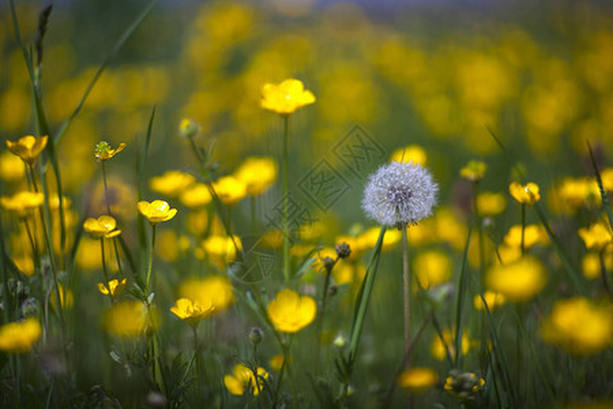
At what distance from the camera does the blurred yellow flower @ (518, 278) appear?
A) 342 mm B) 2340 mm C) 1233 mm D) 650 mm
A)
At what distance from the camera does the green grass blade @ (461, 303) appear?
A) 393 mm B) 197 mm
A)
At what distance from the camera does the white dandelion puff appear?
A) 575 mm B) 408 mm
B)
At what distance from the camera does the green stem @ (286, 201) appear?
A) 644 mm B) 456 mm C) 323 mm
B)
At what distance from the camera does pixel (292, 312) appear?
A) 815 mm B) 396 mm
B)
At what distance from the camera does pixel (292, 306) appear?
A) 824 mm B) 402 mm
B)
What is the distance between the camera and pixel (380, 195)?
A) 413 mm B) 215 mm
A)
